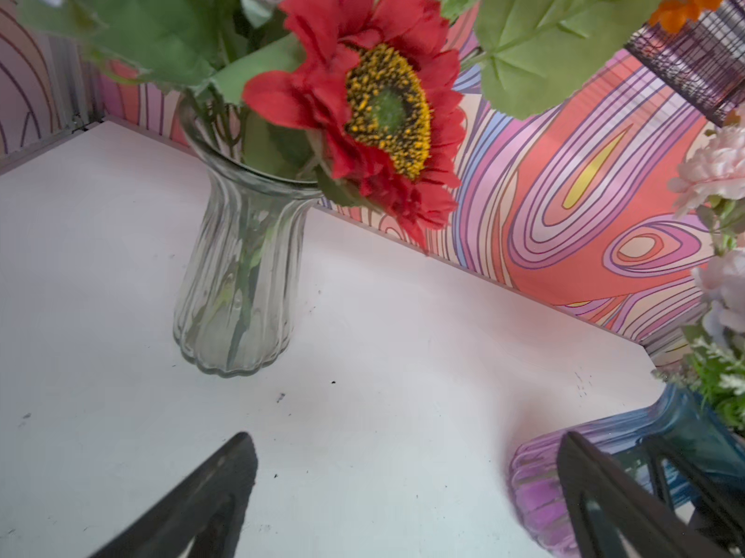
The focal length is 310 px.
Q1. Would the vase at 233,312 remain out ahead of the end effector after it moves 0.3 meters forward?
A1. no

Q2. Which way to the vase at 233,312 from the tool tip, left or right?
A2. left

